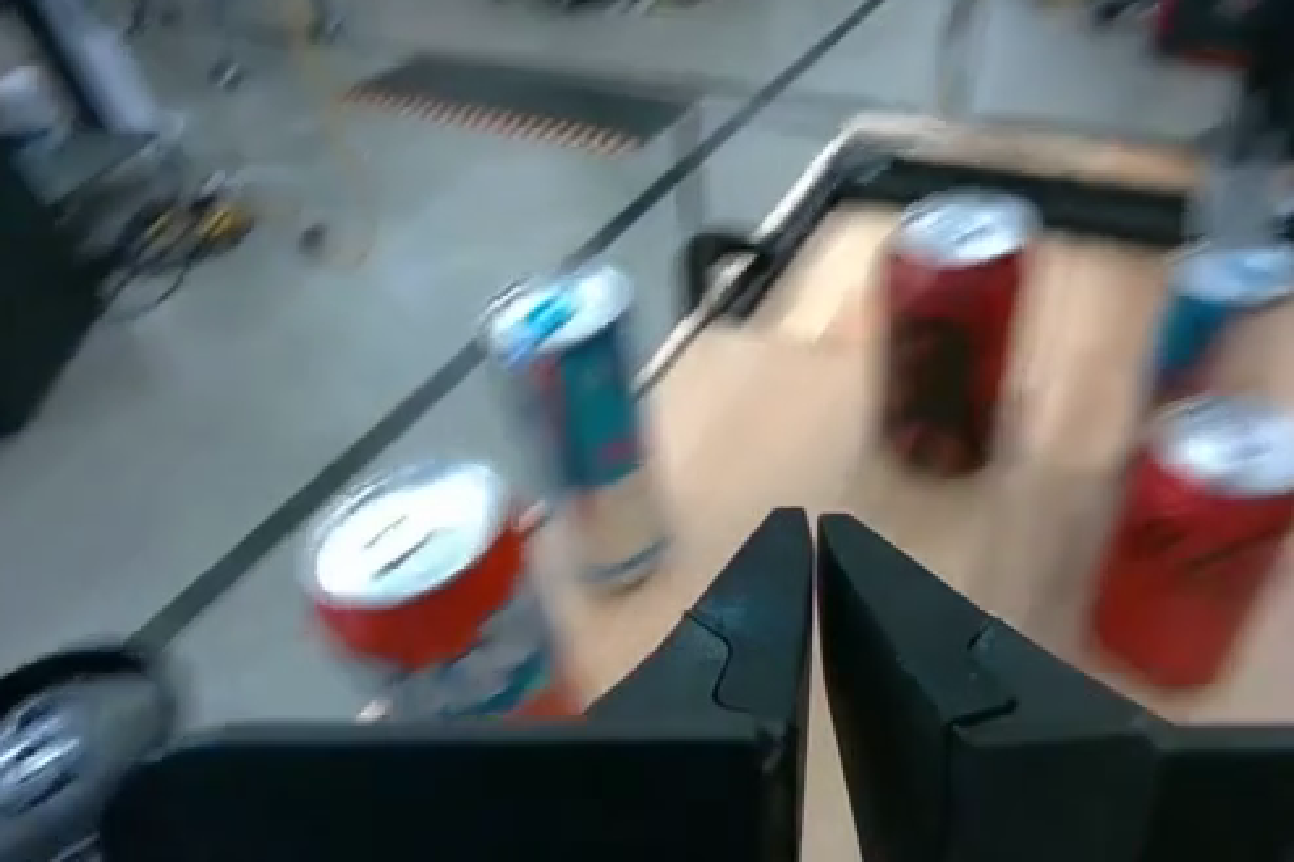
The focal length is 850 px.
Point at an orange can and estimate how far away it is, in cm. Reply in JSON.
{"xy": [417, 559], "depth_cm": 23.6}
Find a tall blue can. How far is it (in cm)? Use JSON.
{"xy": [556, 323], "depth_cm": 29.9}
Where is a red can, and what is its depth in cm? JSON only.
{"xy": [1232, 459], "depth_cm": 30.5}
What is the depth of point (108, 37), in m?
2.66
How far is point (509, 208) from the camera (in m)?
2.52
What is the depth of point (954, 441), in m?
0.39
